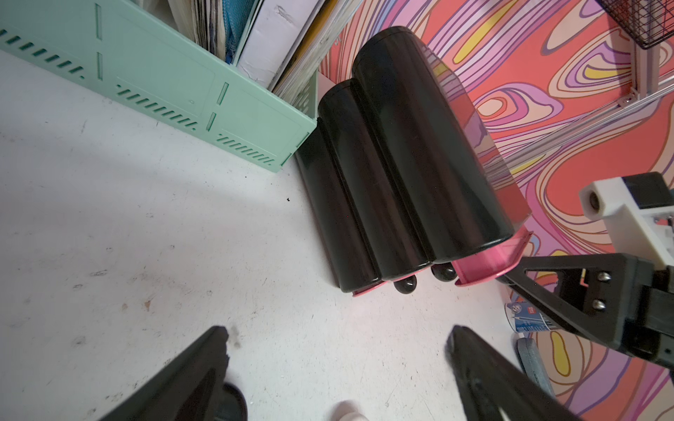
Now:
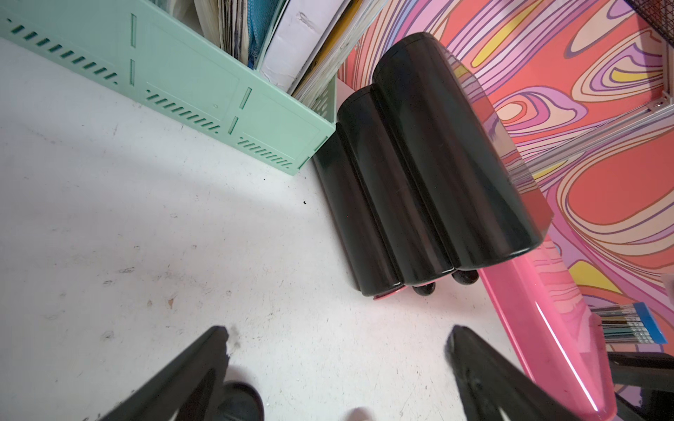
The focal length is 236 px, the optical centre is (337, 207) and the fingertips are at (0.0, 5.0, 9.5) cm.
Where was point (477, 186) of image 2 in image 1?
[454, 180]
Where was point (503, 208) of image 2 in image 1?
[474, 202]
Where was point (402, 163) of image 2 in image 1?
[382, 160]
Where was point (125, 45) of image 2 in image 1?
[90, 37]
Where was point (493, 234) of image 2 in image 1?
[466, 227]
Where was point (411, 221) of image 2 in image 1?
[391, 216]
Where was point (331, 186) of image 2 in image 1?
[313, 183]
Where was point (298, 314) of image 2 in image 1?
[282, 311]
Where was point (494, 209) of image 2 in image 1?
[468, 203]
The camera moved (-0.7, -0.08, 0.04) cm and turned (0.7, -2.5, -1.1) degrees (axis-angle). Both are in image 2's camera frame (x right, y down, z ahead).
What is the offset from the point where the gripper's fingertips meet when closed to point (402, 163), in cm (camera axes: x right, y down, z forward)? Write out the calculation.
In image 1: (382, 160)
Lens distortion: small
Corrected for the turn = (382, 160) rotated by (-0.7, 2.5, 1.1) degrees = (394, 164)
Parallax in x = 394 - 402 = -8 px, too small to triangulate
Estimated depth ≈ 23.0 cm
Right of the camera ≈ 6.4 cm
Down from the camera ≈ -4.0 cm
From the fingertips = (right, down, depth) - fingertips = (6.4, -4.0, 23.0) - (0.0, 5.0, 9.5) = (6.4, -9.0, 13.5) cm
Would the fingertips close on that exact spot? no
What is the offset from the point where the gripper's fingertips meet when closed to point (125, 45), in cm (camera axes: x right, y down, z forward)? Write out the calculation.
In image 1: (90, 37)
Lens distortion: small
Corrected for the turn = (90, 37) rotated by (-0.7, 2.5, 1.1) degrees = (116, 44)
Parallax in x = 116 - 125 = -9 px, too small to triangulate
Estimated depth ≈ 17.6 cm
Right of the camera ≈ -15.9 cm
Down from the camera ≈ -11.4 cm
From the fingertips = (right, down, depth) - fingertips = (-15.9, -11.4, 17.6) - (0.0, 5.0, 9.5) = (-15.9, -16.4, 8.1) cm
Would the fingertips close on that exact spot? no
